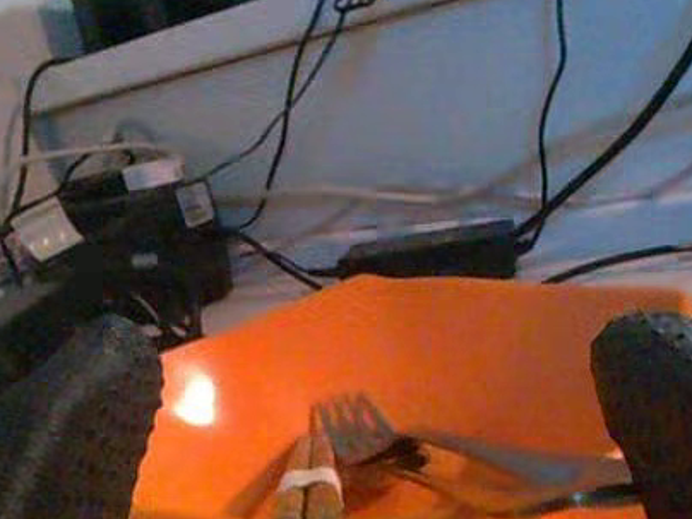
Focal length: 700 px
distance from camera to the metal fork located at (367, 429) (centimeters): 26
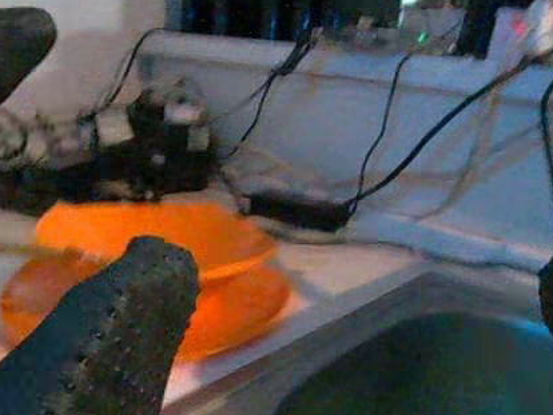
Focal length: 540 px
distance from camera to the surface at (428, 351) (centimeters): 50
